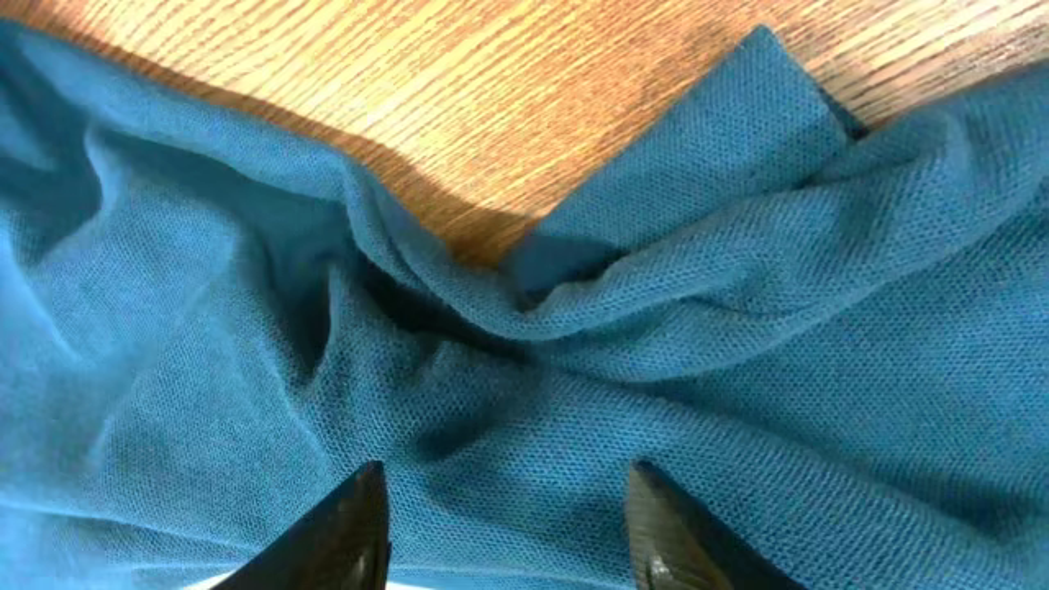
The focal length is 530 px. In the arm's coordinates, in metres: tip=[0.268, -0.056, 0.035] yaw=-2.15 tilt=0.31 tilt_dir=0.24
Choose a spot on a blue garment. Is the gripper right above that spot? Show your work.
Blue garment: pixel (759, 322)
Spot straight below the gripper: (529, 461)
Offset right in the picture: about 0.041 m
Offset up in the picture: about 0.029 m
Picture right, in the arm's axes = (cos(yaw), sin(yaw)) = (cos(-2.15), sin(-2.15)) = (-0.547, -0.837)
Picture up, in the arm's axes = (-sin(yaw), cos(yaw)) = (0.837, -0.547)
Move = offset right * picture right + offset up * picture up = 0.041 * (-0.547, -0.837) + 0.029 * (0.837, -0.547) = (0.002, -0.050) m
Target = tip + move = (0.268, -0.056) + (0.002, -0.050) = (0.270, -0.106) m
Length of the move = sqrt(0.002^2 + (-0.050)^2) = 0.050 m
Lined up (within 0.02 m)? 0.050 >= 0.02, so no
